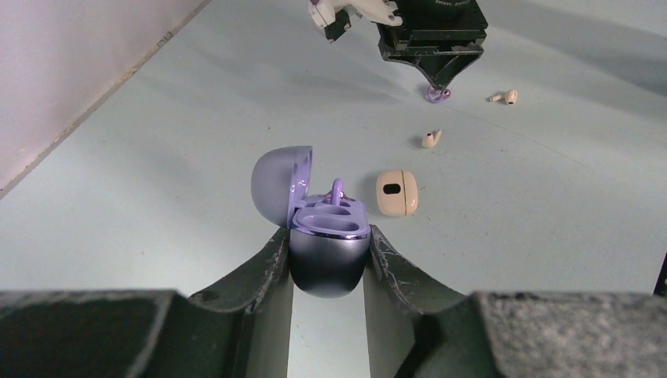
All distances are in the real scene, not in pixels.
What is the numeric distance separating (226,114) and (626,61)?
1.763ft

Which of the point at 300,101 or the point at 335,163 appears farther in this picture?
the point at 300,101

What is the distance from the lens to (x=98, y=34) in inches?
18.57

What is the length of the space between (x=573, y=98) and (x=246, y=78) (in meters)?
0.438

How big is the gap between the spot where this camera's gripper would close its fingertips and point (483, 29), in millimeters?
265

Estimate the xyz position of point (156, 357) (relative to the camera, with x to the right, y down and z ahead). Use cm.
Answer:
(-1.6, 1.5, 3.1)

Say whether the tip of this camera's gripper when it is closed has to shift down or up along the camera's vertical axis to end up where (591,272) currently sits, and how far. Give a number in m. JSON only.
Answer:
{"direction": "down", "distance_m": 0.066}

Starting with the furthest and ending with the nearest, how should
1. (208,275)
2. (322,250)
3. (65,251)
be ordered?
(65,251) → (208,275) → (322,250)

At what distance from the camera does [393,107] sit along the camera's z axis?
44.4 cm

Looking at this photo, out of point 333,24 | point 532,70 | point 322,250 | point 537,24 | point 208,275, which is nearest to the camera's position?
point 322,250

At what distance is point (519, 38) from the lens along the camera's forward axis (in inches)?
18.54

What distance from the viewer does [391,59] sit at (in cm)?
31.6

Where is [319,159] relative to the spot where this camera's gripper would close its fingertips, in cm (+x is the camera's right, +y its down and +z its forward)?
(-1.9, -5.6, 27.4)

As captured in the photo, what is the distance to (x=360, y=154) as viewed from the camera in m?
0.421

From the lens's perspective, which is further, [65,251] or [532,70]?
[532,70]

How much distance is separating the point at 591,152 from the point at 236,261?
1.414 ft

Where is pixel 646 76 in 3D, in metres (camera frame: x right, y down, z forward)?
(0.395, -0.143, 0.427)

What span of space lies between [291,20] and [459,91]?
0.284 m

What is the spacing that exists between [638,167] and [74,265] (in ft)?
2.185

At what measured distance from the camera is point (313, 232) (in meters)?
0.111

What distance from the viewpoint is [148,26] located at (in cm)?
52.4

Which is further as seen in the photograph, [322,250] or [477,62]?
[477,62]

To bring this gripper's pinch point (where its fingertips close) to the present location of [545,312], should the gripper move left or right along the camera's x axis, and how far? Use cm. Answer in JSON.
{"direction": "right", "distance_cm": 2.2}

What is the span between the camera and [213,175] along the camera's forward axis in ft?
1.410

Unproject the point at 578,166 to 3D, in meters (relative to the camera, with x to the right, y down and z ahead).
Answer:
(0.281, -0.026, 0.388)

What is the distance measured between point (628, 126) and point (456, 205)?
23.5 cm

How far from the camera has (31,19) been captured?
0.406 meters
